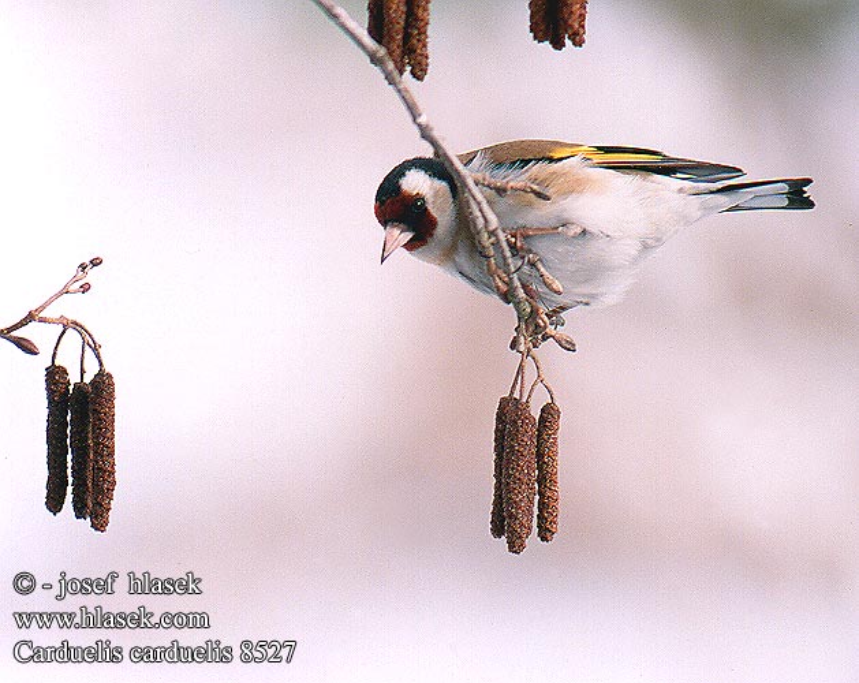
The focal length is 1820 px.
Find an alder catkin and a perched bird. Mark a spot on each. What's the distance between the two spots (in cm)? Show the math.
Alder catkin: at (103, 447), depth ≈ 49.0 cm
Perched bird: at (564, 213), depth ≈ 51.4 cm
Offset in the image plane ≈ 14.1 cm
Depth offset = 51.4 − 49.0 = 2.4 cm
Straight-line distance = √(offset in the image plane² + depth offset²) = √(14.1² + 2.4²) = 14.3 cm
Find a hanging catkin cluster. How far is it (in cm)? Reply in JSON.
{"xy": [85, 443], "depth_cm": 49.4}
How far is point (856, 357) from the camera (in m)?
0.639
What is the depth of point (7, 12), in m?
0.597
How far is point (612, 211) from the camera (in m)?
0.521
